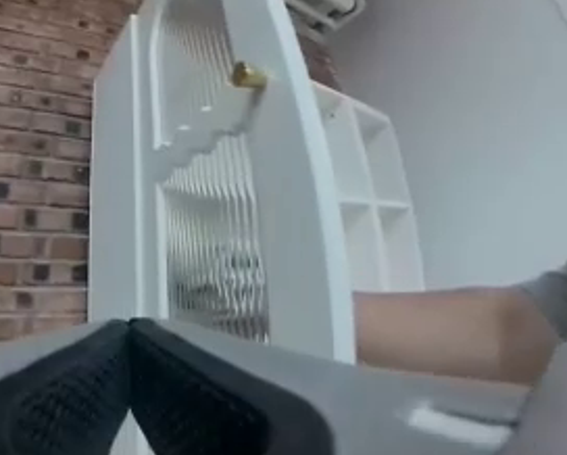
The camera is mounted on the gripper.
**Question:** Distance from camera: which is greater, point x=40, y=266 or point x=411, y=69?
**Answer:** point x=411, y=69

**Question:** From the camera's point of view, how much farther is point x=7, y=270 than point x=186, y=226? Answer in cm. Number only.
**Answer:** 13.2

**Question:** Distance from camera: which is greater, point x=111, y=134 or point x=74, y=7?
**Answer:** point x=74, y=7

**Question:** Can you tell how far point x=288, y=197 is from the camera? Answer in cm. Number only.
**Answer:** 22.1

